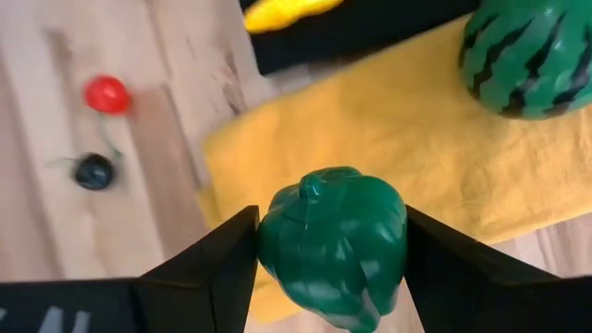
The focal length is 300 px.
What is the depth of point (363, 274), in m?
0.080
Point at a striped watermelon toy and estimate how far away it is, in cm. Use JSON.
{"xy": [531, 55], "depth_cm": 10.8}
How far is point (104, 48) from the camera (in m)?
0.208
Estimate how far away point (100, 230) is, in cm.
21.8
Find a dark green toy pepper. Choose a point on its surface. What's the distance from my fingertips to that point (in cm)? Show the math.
Where the fingertips would meet: at (331, 218), depth ≈ 10.9 cm
Dark green toy pepper: at (334, 245), depth ≈ 8.0 cm
Ahead = object depth − fingertip depth = 8.0 − 10.9 = -2.9 cm
Right of the fingertips ≈ -0.2 cm
Down from the fingertips ≈ 0.3 cm
Distance = √(ahead² + right² + down²) = √((-2.9)² + (-0.2)² + 0.3²) = 2.9 cm
